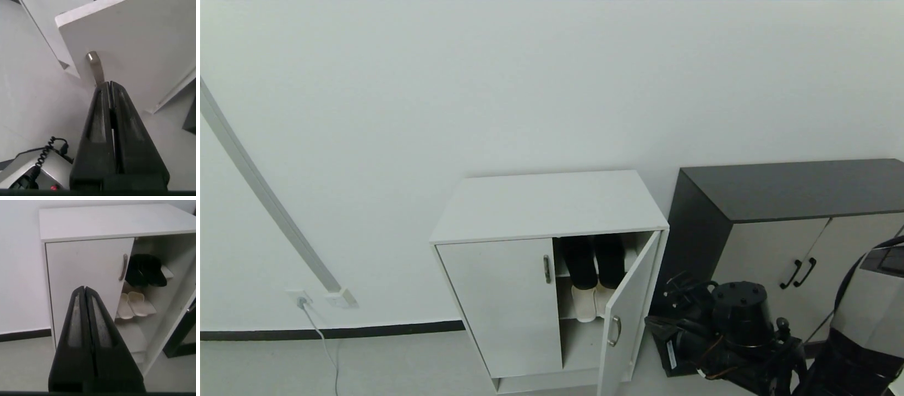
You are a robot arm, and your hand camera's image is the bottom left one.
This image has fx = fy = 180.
<question>Which is the closer of the two, the surface at (179,255) or the white slippers at (135,304)?</question>
<answer>Pretty sure it's the surface at (179,255).</answer>
<question>Which is the closer of the two, the surface at (173,350) or the surface at (29,280)?</question>
<answer>Pretty sure it's the surface at (29,280).</answer>
<question>Which is the closer of the two, the surface at (182,265) or the surface at (47,351)?</question>
<answer>Pretty sure it's the surface at (182,265).</answer>
